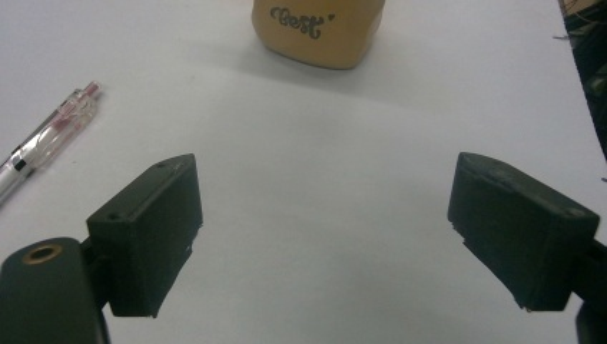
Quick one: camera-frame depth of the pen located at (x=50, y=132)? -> 16.6cm.
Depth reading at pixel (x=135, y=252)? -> 6.5cm.
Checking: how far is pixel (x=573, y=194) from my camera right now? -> 15.6cm.
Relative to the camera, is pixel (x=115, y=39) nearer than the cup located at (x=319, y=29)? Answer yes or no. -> No.
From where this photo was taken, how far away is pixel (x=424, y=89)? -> 19.5cm.
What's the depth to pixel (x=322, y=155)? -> 16.8cm.
